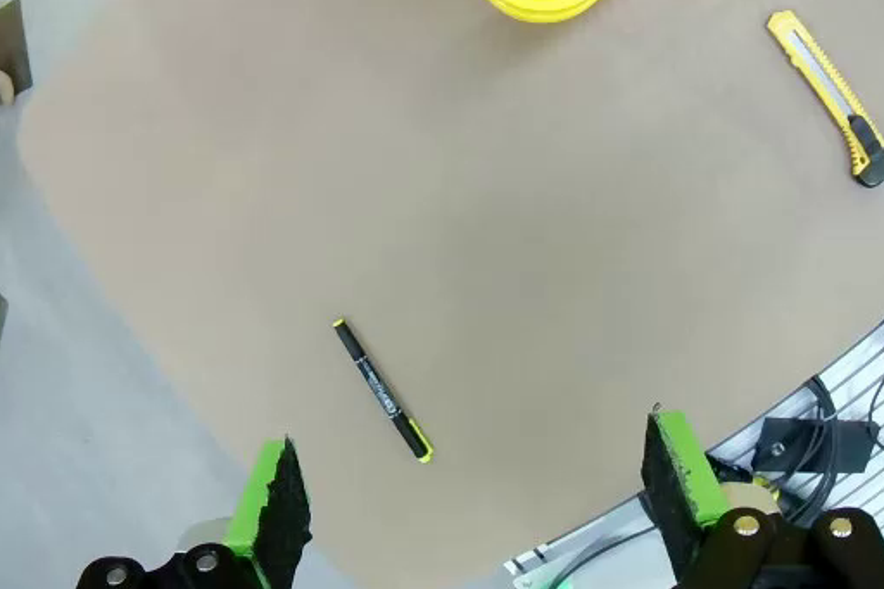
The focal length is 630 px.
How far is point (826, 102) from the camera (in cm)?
37.0
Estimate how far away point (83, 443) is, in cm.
170.4
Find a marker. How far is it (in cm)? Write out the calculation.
Pixel: (392, 408)
Endpoints: (335, 321), (429, 460)
Size in the image = √((429 − 335)² + (460 − 321)²) = 168 px
Real size ≈ 13.4 cm
Depth = focal length × real size / size in the image = 630 × 13.4 / 168 = 50.2 cm
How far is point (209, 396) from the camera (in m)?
0.52
